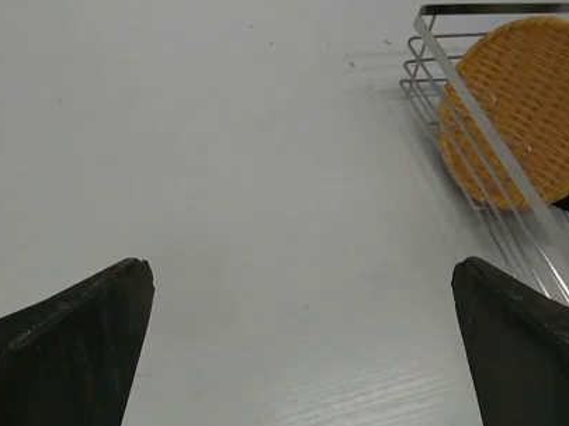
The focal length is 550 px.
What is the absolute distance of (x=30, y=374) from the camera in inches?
3.65

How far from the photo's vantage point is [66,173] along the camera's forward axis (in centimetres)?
46.2

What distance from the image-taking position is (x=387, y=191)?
53.0 centimetres

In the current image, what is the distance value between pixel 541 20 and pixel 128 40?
15.60 inches

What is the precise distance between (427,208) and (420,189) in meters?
0.023

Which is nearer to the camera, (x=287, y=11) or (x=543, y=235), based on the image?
(x=543, y=235)

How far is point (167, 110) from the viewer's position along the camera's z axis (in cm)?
52.5

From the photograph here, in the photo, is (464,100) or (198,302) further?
(464,100)

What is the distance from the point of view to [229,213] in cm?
47.6

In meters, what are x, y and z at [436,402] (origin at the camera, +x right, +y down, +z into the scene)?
(0.119, 0.148, 0.422)

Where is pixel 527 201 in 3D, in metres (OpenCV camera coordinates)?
(0.195, -0.009, 0.428)

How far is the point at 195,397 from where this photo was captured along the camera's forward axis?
38.6 cm

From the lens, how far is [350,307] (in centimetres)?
45.1

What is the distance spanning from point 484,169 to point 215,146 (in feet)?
0.837

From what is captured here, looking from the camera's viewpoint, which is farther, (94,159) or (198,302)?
(94,159)

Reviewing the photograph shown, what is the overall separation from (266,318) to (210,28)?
0.337 meters

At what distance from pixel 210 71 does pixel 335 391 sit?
1.110 ft

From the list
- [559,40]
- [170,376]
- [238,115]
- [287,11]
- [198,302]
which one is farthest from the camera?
[287,11]

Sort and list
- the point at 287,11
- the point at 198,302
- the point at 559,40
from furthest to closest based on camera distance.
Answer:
the point at 287,11 → the point at 559,40 → the point at 198,302

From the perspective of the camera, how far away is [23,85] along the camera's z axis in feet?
1.651

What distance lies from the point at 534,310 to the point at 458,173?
18.07 inches

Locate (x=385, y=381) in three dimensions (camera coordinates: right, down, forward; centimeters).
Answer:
(7.9, 13.1, 42.2)

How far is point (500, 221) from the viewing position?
537 millimetres
